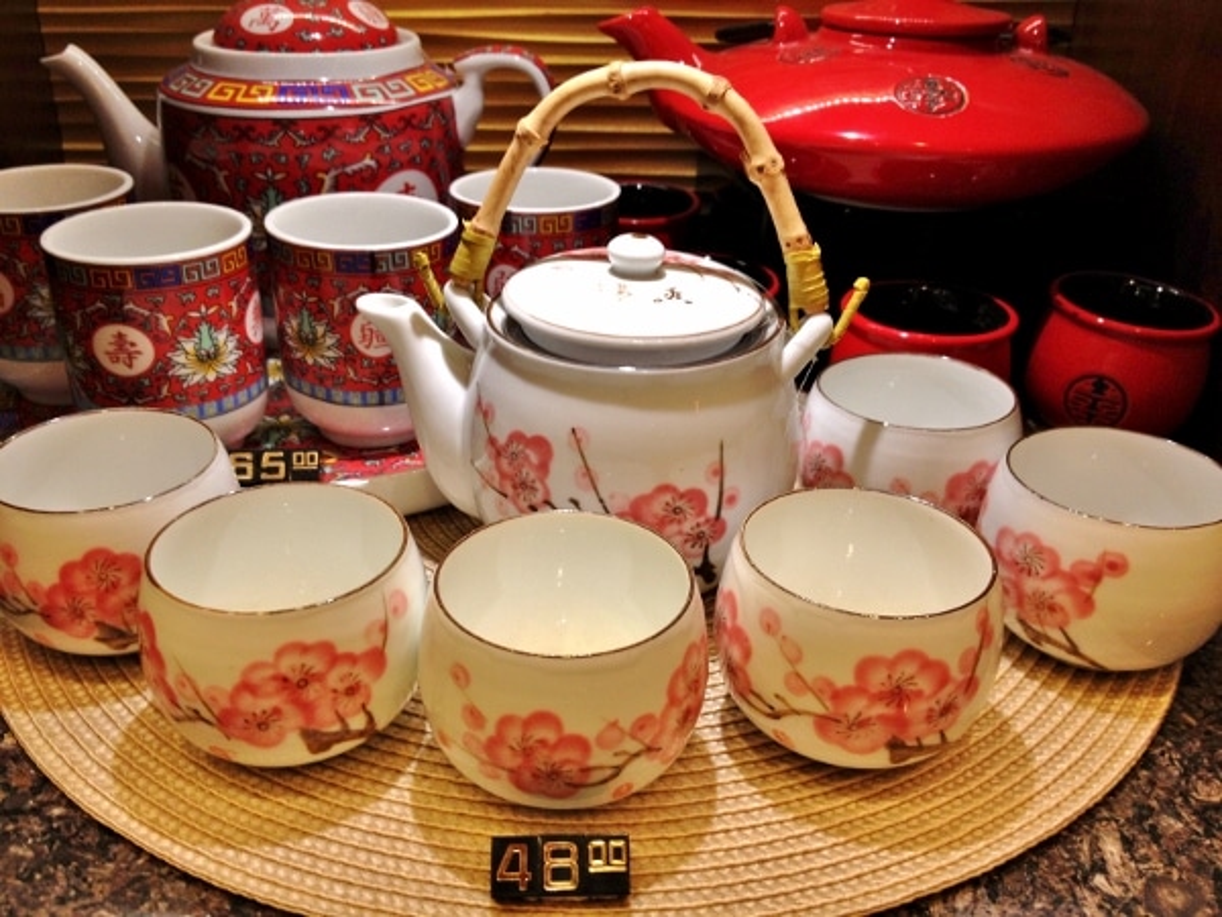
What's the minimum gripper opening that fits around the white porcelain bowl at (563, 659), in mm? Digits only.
77
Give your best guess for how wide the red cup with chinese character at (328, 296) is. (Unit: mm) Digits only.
56
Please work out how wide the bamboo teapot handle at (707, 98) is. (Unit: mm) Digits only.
116
